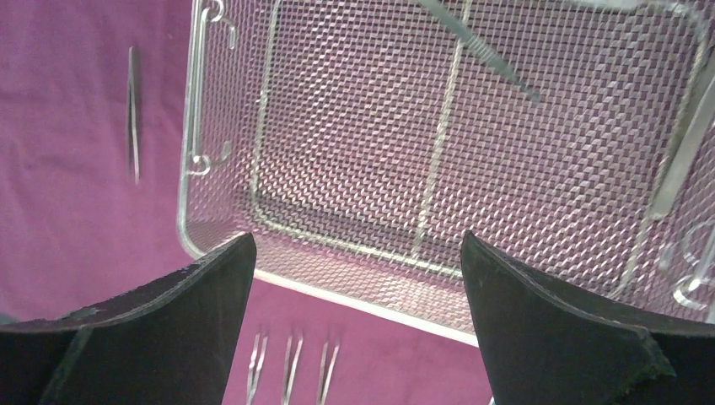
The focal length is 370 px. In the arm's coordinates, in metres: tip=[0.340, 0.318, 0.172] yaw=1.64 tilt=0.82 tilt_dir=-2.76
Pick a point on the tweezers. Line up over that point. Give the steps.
Tweezers: at (132, 128)
Going straight down, the gripper lands at: (416, 201)
Offset right in the image ≈ -0.285 m
Offset up in the image ≈ 0.065 m
Image right, in the arm's axes = (cos(yaw), sin(yaw)) = (cos(1.64), sin(1.64)) = (-0.069, 0.998)
Image up, in the arm's axes = (-sin(yaw), cos(yaw)) = (-0.998, -0.069)
Move = offset right · image right + offset up · image up = -0.285 · (-0.069, 0.998) + 0.065 · (-0.998, -0.069) = (-0.045, -0.289) m
Goal = tip + move = (0.340, 0.318) + (-0.045, -0.289) = (0.295, 0.029) m
Distance to move = √((-0.045)² + (-0.289)²) = 0.292 m
Lined up before the move (within 0.02 m)? 0.292 ≥ 0.02, so no
